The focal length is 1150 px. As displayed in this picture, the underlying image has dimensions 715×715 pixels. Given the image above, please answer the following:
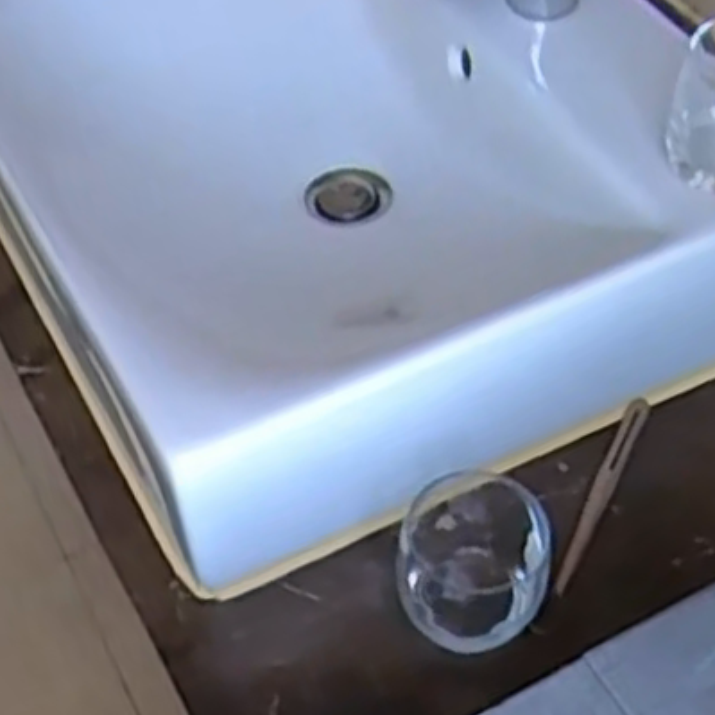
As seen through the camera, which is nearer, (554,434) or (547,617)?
(547,617)

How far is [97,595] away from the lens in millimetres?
1333

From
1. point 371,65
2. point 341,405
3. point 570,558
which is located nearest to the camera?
point 341,405

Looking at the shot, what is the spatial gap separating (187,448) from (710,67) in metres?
0.37

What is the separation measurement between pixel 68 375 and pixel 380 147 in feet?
0.89

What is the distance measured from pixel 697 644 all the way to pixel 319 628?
0.23 meters

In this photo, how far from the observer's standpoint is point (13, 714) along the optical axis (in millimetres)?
1284

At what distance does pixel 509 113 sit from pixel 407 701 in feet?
1.39

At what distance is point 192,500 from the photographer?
0.58m

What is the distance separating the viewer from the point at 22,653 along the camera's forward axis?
1324 mm

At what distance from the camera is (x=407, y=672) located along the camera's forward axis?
62.0cm

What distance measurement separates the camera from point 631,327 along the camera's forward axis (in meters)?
0.67

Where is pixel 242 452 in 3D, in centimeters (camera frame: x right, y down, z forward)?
(-5.8, 4.8, 57.3)

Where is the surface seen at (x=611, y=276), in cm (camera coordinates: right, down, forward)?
(13.9, -4.3, 63.5)

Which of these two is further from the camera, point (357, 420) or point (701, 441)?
point (701, 441)

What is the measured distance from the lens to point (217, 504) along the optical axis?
1.955ft

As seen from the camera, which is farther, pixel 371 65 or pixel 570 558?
pixel 371 65

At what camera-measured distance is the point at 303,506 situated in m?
0.63

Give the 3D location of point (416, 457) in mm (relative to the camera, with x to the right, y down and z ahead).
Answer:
(34, 58, 650)

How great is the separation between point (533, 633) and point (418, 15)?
16.60 inches

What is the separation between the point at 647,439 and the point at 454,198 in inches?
8.64

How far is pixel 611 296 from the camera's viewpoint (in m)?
0.65

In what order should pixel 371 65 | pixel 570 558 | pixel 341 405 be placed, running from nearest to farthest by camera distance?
1. pixel 341 405
2. pixel 570 558
3. pixel 371 65
